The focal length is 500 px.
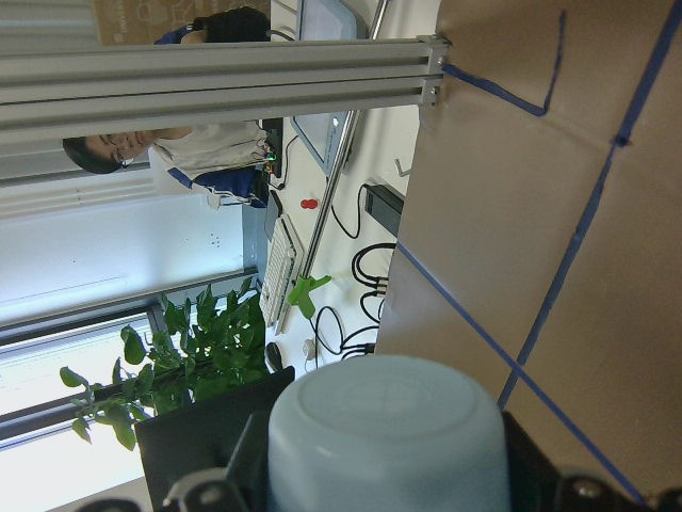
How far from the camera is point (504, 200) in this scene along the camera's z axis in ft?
1.613

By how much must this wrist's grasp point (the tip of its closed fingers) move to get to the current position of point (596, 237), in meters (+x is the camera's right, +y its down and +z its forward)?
(0.198, -0.073, 0.251)

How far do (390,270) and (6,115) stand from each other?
1.615 feet

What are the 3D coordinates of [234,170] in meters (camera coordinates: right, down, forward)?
(-0.344, -0.273, 1.576)

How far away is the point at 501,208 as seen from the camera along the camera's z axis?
19.63 inches

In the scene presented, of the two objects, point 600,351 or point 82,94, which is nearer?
point 82,94

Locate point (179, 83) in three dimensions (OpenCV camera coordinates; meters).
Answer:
(-0.133, -0.139, 0.401)

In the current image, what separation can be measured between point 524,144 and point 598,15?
0.390 feet

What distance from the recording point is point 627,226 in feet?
1.262

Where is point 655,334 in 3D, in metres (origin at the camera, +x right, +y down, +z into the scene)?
(0.241, 0.061, 0.381)

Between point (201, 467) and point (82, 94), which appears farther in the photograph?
point (201, 467)

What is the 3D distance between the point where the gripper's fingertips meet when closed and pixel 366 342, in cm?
77.0

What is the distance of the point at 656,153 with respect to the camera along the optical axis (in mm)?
353

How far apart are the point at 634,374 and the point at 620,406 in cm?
3.6

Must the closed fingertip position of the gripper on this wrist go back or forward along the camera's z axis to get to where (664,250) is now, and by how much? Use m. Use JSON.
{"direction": "forward", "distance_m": 0.202}

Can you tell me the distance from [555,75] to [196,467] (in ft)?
3.316

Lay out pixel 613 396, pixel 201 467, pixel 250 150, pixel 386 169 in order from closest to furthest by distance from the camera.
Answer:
pixel 613 396 → pixel 386 169 → pixel 201 467 → pixel 250 150

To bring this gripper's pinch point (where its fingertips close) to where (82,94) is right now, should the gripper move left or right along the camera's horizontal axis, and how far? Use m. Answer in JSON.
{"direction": "left", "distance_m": 0.208}

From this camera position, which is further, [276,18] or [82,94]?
[276,18]

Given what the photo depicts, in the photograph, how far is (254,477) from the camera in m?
0.119

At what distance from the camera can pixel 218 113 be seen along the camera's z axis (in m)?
0.432

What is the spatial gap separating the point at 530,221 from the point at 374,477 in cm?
41.3

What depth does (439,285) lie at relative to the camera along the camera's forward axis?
2.030 ft

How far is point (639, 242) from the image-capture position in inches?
14.90

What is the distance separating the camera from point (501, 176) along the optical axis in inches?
19.27

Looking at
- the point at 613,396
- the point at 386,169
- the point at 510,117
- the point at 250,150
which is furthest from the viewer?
the point at 250,150

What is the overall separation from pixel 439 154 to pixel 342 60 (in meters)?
0.165
